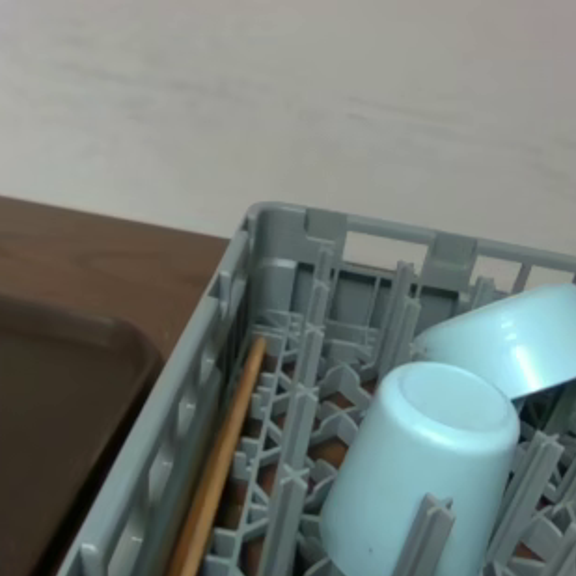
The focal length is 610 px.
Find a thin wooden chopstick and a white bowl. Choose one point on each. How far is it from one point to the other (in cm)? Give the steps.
Thin wooden chopstick: pixel (196, 528), depth ≈ 27.7 cm
White bowl: pixel (532, 342), depth ≈ 29.9 cm
Gap in the image plane ≈ 18.4 cm
Depth gap = 29.9 - 27.7 = 2.2 cm
Total distance = √(gap in the image plane² + depth gap²) = √(18.4² + 2.2²) = 18.5 cm
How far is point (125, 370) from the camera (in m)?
0.405
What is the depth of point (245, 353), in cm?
41.6
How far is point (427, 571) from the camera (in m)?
0.230
